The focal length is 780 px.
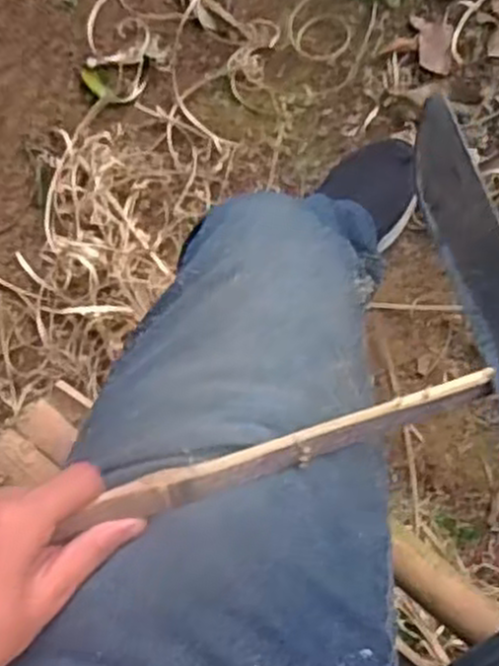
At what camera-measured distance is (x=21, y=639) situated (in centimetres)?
35.5

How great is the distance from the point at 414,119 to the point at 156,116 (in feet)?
1.06

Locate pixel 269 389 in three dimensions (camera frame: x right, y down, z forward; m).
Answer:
(0.011, 0.030, 0.410)

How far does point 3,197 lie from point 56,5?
0.25m

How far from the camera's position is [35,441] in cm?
51.3

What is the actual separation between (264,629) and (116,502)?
0.10 meters

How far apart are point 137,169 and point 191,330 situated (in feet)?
2.06

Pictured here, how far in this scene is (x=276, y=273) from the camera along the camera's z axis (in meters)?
0.44

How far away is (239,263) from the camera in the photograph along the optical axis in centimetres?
44.1

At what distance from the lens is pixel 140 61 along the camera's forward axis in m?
1.04

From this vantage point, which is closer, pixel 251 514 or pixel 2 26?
pixel 251 514

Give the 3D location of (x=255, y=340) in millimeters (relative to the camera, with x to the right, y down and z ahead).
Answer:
(4, 5, 421)

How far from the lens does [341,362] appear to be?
438 mm

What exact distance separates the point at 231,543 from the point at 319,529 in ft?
0.15

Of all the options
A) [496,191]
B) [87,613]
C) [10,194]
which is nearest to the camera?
[87,613]

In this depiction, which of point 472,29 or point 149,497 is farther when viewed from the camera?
point 472,29

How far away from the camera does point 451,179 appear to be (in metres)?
0.42

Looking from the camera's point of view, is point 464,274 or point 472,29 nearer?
point 464,274

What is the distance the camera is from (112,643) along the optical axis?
364mm

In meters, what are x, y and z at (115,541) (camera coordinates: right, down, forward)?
(-0.067, 0.104, 0.387)

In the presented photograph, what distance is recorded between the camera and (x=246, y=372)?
16.31 inches

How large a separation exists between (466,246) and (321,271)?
3.38 inches

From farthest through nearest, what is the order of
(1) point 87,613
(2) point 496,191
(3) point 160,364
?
(2) point 496,191 → (3) point 160,364 → (1) point 87,613
